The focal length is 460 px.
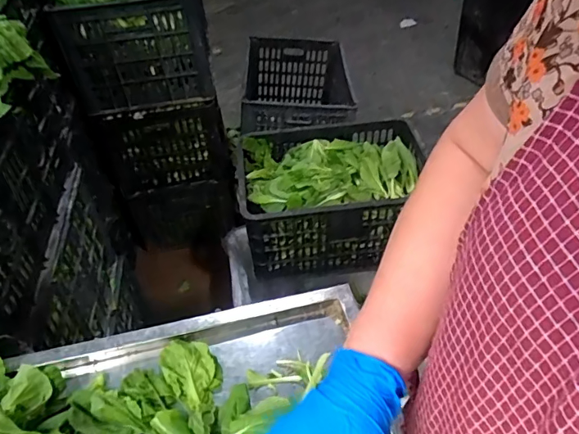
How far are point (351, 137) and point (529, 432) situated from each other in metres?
1.09

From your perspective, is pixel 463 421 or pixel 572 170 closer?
pixel 572 170

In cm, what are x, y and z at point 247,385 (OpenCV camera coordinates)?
(-4.8, 19.2, 52.2)

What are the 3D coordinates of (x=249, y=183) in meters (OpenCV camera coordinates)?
(-0.104, -0.085, 1.176)

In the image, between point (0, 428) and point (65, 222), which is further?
point (65, 222)

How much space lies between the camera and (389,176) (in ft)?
3.81

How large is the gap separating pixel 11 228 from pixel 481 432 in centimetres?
68.3

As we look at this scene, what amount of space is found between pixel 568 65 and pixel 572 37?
12 millimetres

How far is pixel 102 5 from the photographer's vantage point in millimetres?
952

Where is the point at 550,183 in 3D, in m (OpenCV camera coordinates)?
(0.119, -0.016, 0.214)

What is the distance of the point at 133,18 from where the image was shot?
3.192 feet

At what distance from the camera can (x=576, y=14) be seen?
0.681ft

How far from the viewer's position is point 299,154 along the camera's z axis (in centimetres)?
122.9

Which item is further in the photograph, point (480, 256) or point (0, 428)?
point (0, 428)

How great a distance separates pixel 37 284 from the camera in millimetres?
729

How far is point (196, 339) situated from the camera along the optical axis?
56.8 cm

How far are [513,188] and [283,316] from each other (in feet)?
1.30

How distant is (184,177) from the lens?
4.419 feet

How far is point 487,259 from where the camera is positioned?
240 mm

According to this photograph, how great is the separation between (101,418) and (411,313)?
1.159ft

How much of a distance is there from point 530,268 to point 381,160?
3.189 ft

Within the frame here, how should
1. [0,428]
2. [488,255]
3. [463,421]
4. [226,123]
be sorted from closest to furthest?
[488,255]
[463,421]
[0,428]
[226,123]

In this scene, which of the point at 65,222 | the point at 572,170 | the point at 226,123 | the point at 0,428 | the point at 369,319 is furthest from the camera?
the point at 226,123
